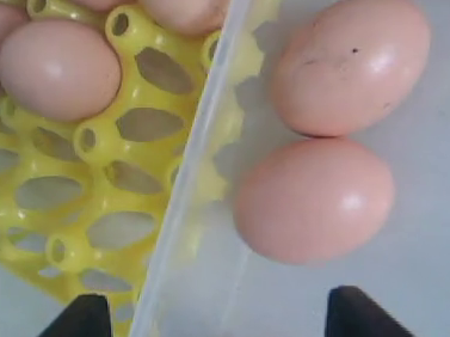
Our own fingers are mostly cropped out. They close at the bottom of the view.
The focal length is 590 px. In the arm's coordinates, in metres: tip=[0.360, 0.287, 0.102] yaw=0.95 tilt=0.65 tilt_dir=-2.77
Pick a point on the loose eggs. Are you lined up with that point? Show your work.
Loose eggs: pixel (313, 200)
Where the gripper would land if lowered vertically: (378, 258)
Gap right in the picture ≈ -0.010 m
Gap up in the picture ≈ 0.024 m
Picture right, in the arm's axes = (cos(yaw), sin(yaw)) = (cos(0.95), sin(0.95)) = (0.582, 0.813)
Picture up, in the arm's axes = (-sin(yaw), cos(yaw)) = (-0.813, 0.582)
Move = gap right × picture right + gap up × picture up = -0.010 × (0.582, 0.813) + 0.024 × (-0.813, 0.582) = (-0.025, 0.006) m
Goal = tip + move = (0.360, 0.287) + (-0.025, 0.006) = (0.335, 0.293) m
Distance to move = √((-0.025)² + 0.006²) = 0.026 m
Lined up (within 0.02 m)? 0.026 ≥ 0.02, so no
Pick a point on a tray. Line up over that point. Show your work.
Tray: pixel (56, 206)
Where the gripper would land if lowered vertically: (378, 258)
Gap right in the picture ≈ -0.146 m
Gap up in the picture ≈ 0.013 m
Picture right, in the arm's axes = (cos(yaw), sin(yaw)) = (cos(0.95), sin(0.95)) = (0.582, 0.813)
Picture up, in the arm's axes = (-sin(yaw), cos(yaw)) = (-0.813, 0.582)
Move = gap right × picture right + gap up × picture up = -0.146 × (0.582, 0.813) + 0.013 × (-0.813, 0.582) = (-0.096, -0.111) m
Goal = tip + move = (0.360, 0.287) + (-0.096, -0.111) = (0.264, 0.176) m
Distance to move = √((-0.096)² + (-0.111)²) = 0.147 m
Lined up to begin with (within 0.02 m)? 0.147 ≥ 0.02, so no
